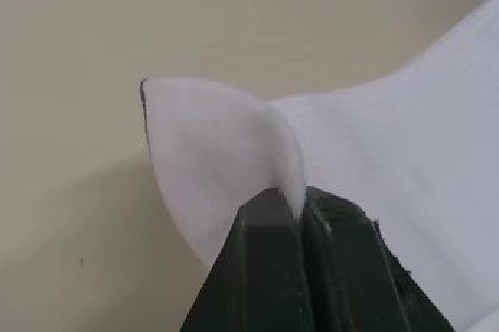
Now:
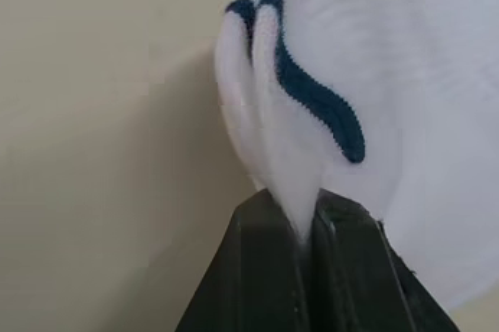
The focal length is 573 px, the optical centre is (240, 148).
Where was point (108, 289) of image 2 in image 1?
out of view
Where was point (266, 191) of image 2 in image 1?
on the gripper
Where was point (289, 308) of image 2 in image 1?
on the gripper
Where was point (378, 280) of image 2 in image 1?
on the gripper
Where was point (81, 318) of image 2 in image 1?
out of view
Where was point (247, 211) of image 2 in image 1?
on the gripper
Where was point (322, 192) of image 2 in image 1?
on the gripper
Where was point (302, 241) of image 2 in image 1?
on the gripper
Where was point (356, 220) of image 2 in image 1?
on the gripper
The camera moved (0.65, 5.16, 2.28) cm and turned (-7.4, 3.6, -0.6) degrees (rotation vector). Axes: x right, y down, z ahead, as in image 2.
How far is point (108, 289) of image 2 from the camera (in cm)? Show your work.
Match in image 1: out of view, so can't triangulate
Depth by eye ≈ 10.6 cm
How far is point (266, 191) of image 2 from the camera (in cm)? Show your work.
Match in image 1: it moves with the camera, so can't triangulate
Depth by eye ≈ 8.7 cm
